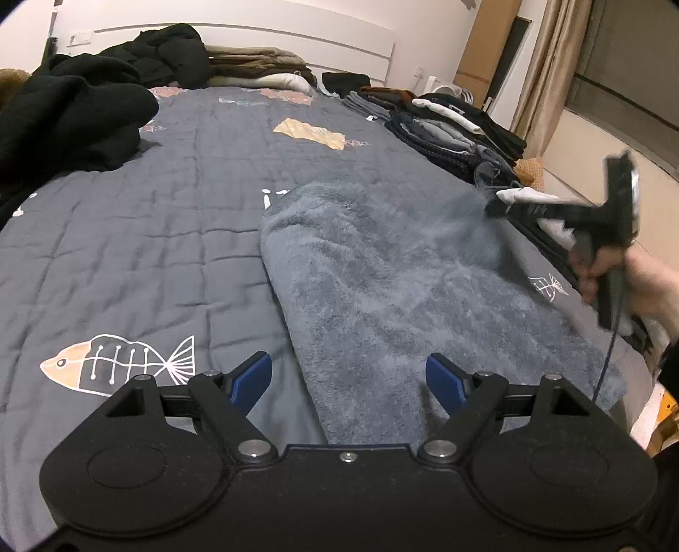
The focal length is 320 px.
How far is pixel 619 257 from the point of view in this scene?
0.742ft

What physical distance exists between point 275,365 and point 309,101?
122.5 centimetres

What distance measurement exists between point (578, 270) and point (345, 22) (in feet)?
5.925

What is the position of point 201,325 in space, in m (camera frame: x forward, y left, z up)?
(0.239, 0.121, -0.037)

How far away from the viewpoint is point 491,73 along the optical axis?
1532 mm

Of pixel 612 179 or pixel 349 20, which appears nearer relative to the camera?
pixel 612 179

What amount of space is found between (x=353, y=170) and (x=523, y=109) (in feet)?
4.780

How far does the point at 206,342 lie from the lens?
0.751ft

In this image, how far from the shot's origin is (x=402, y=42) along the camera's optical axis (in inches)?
61.50

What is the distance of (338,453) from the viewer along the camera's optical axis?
0.060 metres

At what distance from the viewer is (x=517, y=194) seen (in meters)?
0.614

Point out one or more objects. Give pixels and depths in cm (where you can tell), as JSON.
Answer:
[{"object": "dark quilted bedspread", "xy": [148, 237], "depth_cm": 29.7}, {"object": "curtain", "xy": [547, 71], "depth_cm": 117.8}, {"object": "headboard", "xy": [254, 33], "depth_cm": 120.7}, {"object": "fluffy grey fleece garment", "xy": [391, 271]}]

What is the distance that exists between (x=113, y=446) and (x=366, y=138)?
0.966 metres

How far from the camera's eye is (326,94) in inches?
56.12

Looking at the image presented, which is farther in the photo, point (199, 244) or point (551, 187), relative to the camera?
point (551, 187)

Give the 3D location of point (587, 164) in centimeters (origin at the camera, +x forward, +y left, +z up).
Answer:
(120.7, -123.0, 59.6)

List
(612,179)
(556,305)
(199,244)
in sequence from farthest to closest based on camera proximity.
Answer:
(556,305), (199,244), (612,179)

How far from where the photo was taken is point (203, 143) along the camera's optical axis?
54.7 cm
